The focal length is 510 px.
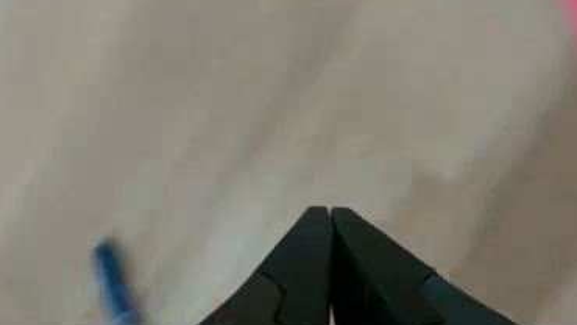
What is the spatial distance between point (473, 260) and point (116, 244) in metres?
0.135

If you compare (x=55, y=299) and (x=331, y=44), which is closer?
(x=331, y=44)

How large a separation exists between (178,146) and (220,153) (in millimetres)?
16

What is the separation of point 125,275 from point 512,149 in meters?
0.153

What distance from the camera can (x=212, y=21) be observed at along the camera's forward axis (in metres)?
0.180

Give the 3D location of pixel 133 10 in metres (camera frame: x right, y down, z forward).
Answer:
(-0.056, -0.055, 0.182)

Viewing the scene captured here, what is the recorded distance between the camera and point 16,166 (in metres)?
0.194

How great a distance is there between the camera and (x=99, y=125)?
19.0 centimetres

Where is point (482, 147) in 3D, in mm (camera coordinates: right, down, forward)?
(70, -5, 181)

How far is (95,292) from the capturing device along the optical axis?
200 mm

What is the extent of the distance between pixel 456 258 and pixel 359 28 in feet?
0.299

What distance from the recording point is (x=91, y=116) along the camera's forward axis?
189 millimetres

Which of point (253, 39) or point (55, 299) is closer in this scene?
point (253, 39)

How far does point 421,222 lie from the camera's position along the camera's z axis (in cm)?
18.7

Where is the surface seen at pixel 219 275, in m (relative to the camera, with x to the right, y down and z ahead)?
(-0.027, 0.043, 0.196)

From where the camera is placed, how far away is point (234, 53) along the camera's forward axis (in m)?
0.182

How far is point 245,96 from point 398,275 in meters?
0.122

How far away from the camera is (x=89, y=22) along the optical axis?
0.602 ft

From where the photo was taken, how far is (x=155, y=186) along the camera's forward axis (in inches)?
7.55

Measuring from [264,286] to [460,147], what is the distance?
0.433 ft
